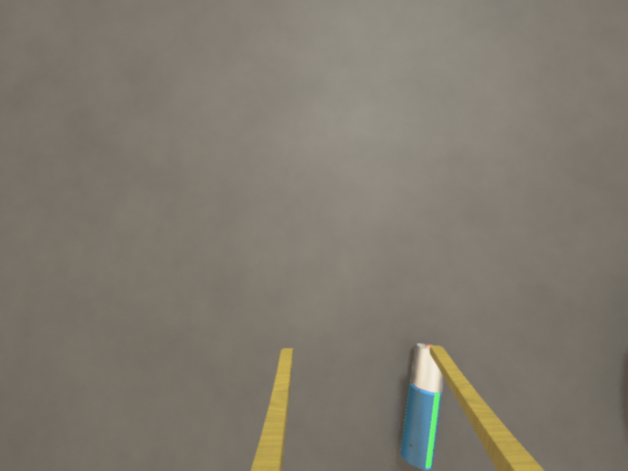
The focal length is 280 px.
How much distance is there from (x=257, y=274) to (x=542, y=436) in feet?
0.680

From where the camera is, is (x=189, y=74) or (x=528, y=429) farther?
(x=189, y=74)

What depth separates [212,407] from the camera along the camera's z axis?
187 millimetres

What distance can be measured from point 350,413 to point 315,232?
12.1cm

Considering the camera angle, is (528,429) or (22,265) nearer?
(528,429)

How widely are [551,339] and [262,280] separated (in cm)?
19.4

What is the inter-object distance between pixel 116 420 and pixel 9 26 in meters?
0.330

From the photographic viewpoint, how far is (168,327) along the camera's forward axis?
7.73 inches

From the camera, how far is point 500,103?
0.208 m

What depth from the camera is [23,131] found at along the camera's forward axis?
0.224 m

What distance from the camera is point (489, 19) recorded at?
0.218 meters

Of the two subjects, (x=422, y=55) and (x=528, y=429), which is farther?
(x=422, y=55)

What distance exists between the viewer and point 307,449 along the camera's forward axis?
7.12 inches

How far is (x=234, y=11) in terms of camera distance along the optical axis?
23.1 centimetres

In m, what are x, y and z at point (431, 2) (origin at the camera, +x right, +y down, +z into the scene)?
(0.093, -0.184, 0.223)

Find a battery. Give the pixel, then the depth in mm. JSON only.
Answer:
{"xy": [422, 409], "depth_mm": 165}

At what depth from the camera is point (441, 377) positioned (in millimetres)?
168

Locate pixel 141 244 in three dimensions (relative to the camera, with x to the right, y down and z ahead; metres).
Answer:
(-0.126, 0.007, 0.206)
